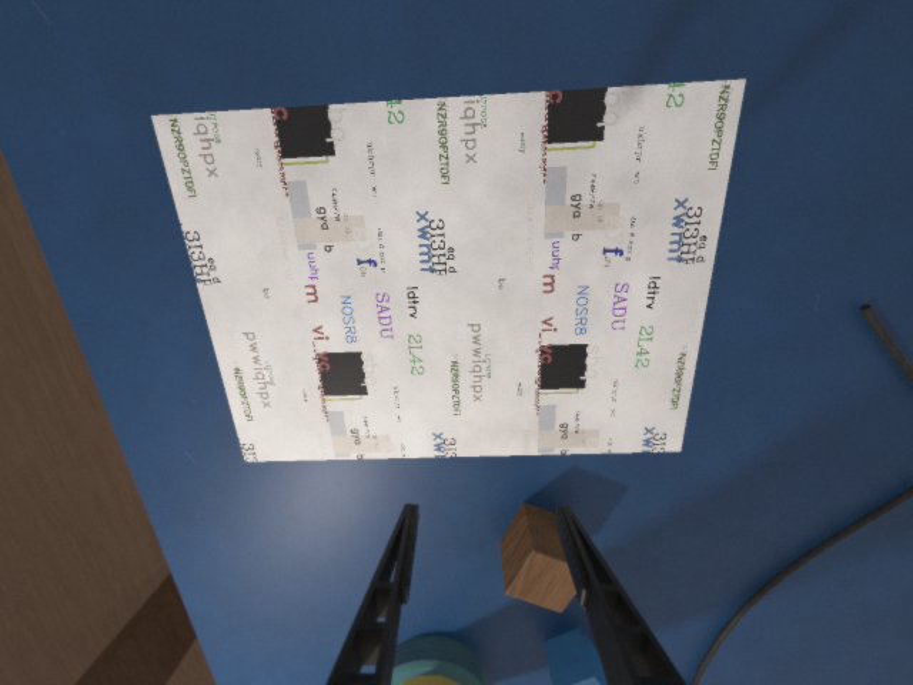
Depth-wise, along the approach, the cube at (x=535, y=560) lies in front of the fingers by 6.9 cm.
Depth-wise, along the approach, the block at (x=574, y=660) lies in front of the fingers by 8.6 cm.
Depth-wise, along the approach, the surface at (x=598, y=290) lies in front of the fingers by 11.3 cm.
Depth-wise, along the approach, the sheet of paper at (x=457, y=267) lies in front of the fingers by 11.5 cm.
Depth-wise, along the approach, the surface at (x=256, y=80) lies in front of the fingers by 12.0 cm.
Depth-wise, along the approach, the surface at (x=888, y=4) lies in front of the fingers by 11.5 cm.
